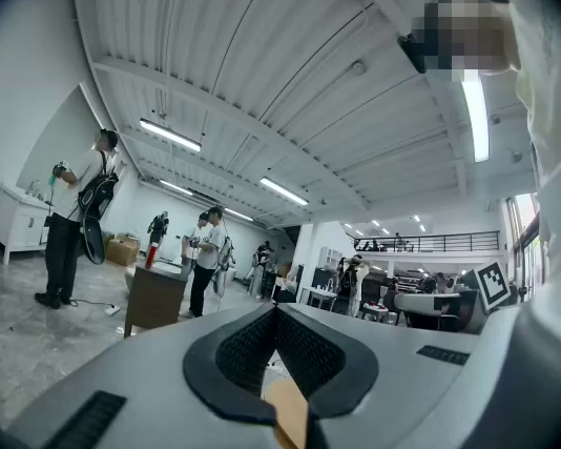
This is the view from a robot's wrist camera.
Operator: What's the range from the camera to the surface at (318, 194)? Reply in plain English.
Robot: In camera coordinates, the surface at (318, 194) has a depth of 3.8 m.
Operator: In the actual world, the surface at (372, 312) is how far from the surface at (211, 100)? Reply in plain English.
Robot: distance from the surface at (372, 312) to the surface at (211, 100) is roughly 4.1 m
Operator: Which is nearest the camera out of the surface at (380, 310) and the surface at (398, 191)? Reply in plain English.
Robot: Comparing the surface at (380, 310) and the surface at (398, 191), the smaller distance from the camera belongs to the surface at (380, 310).
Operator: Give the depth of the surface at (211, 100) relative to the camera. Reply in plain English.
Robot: The surface at (211, 100) is at a depth of 1.7 m.
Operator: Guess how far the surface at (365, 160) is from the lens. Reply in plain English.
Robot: The surface at (365, 160) appears at a camera distance of 2.3 m.
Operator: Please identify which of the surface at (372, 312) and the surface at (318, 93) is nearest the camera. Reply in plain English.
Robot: Of the surface at (372, 312) and the surface at (318, 93), the lower depth value goes to the surface at (318, 93).
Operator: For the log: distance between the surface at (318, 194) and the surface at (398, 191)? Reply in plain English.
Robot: Measured point to point, the surface at (318, 194) and the surface at (398, 191) are 1.8 m apart.
